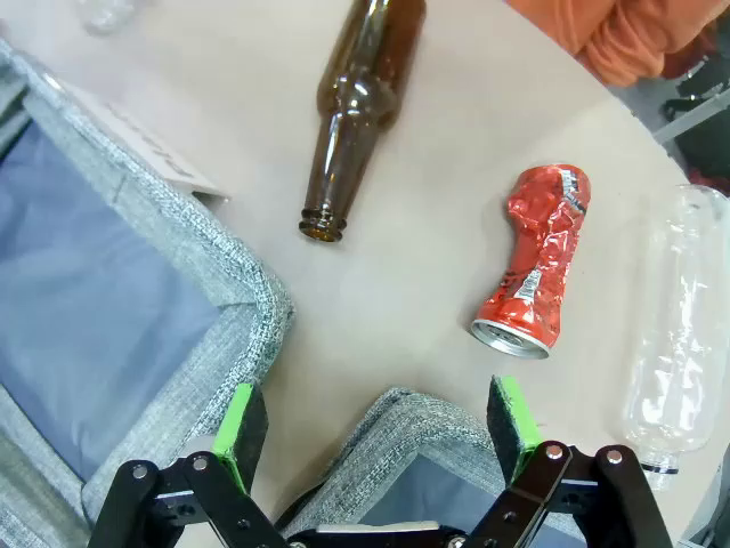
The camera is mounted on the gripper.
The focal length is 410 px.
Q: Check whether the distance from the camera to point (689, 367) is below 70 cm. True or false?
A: True
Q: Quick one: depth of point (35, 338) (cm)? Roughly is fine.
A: Its depth is about 22 cm.
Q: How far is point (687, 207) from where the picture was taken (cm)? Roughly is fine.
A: Somewhere near 31 cm.
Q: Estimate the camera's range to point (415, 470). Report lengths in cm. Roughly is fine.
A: Roughly 24 cm.
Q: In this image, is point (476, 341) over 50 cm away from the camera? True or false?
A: False
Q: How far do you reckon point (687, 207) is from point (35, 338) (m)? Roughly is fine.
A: Close to 0.56 m.
